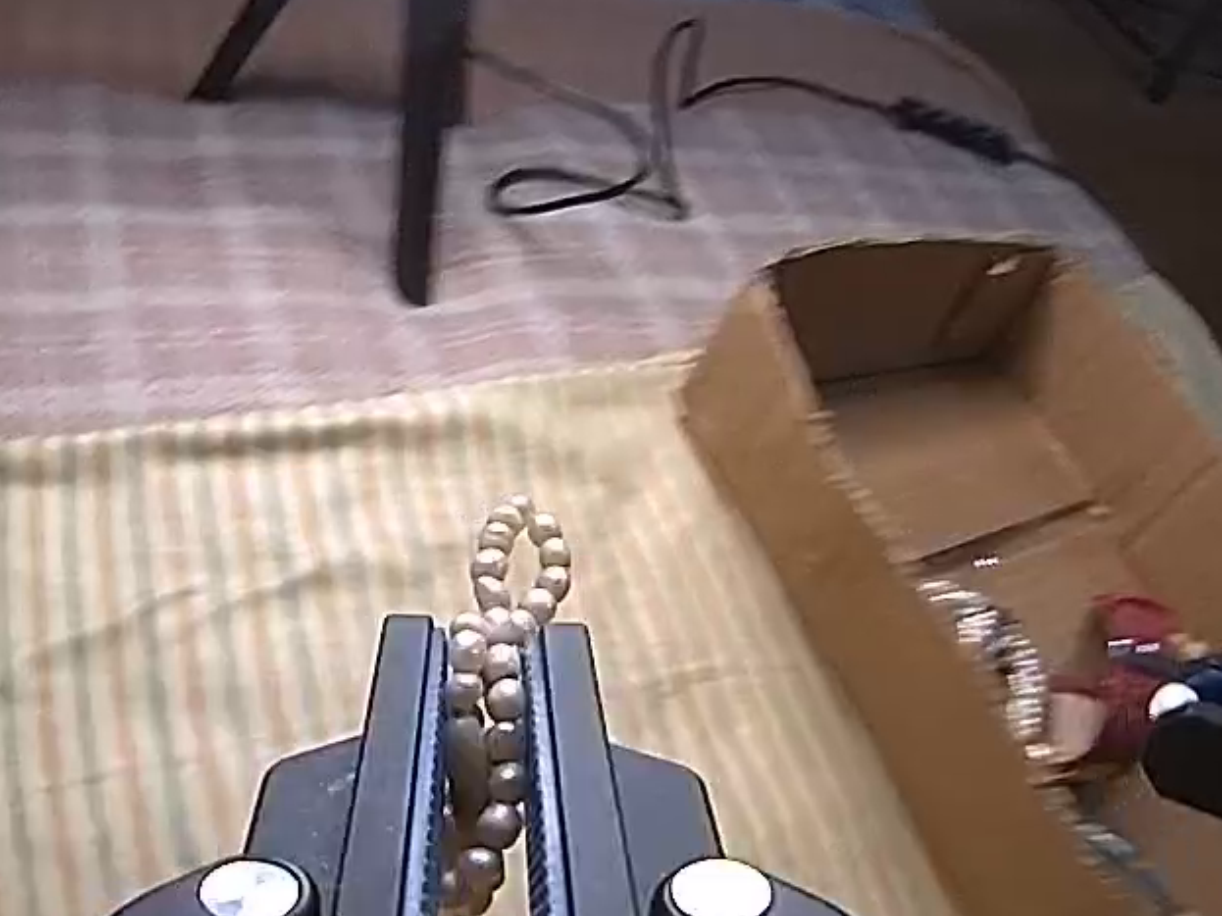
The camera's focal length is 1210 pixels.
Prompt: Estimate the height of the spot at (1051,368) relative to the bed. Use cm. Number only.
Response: 2.9

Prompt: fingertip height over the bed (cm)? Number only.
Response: 15.3

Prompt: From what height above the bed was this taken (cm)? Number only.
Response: 26.4

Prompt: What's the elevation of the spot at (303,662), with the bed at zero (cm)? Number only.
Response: 0.0

